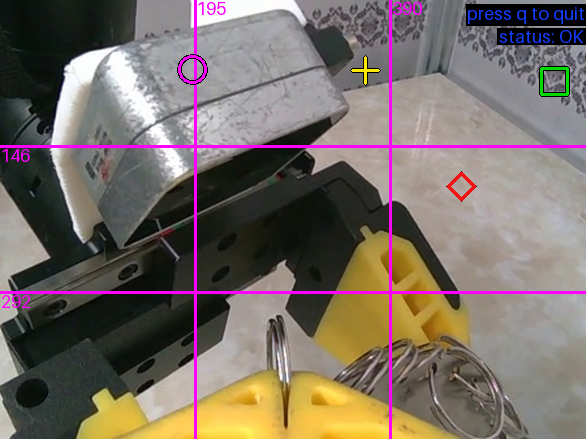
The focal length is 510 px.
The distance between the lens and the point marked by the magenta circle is 8.4 cm.
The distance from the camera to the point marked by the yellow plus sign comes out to 82.1 cm.
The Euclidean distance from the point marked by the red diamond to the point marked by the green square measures 22.2 cm.
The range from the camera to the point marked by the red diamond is 58.3 cm.
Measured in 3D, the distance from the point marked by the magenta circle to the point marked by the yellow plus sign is 78.0 cm.
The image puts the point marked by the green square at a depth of 66.4 cm.
